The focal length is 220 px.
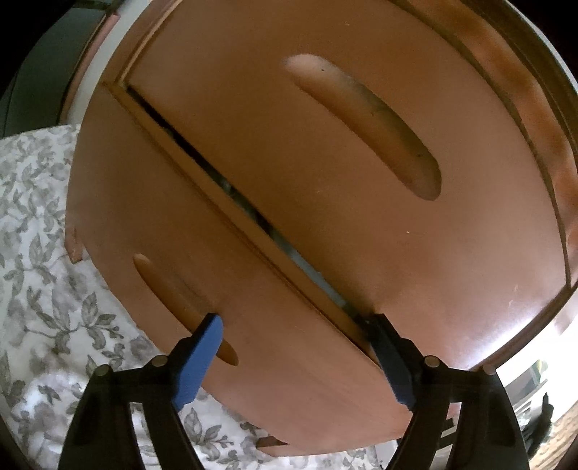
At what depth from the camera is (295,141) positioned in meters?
0.095

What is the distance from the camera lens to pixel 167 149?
0.099 metres

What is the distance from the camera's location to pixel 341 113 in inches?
3.35

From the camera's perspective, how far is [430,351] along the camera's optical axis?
11.5cm

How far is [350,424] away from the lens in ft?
0.466

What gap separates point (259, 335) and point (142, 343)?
232mm

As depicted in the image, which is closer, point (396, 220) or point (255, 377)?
point (396, 220)

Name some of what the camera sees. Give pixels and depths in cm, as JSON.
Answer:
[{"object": "recessed handle", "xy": [184, 307], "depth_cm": 13.1}]

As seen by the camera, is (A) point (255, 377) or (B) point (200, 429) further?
(B) point (200, 429)

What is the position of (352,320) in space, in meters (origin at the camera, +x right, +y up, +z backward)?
(0.032, -0.035, -0.114)

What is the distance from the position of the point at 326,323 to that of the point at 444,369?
0.061 m

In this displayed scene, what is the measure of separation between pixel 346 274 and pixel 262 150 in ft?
0.247

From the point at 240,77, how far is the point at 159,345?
22.1 cm

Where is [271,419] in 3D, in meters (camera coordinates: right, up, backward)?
(-0.019, -0.151, -0.164)

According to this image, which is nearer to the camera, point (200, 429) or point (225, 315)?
point (225, 315)

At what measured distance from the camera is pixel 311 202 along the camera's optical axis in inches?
4.07

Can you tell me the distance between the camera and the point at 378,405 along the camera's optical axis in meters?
0.124

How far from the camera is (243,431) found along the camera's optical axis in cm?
24.7
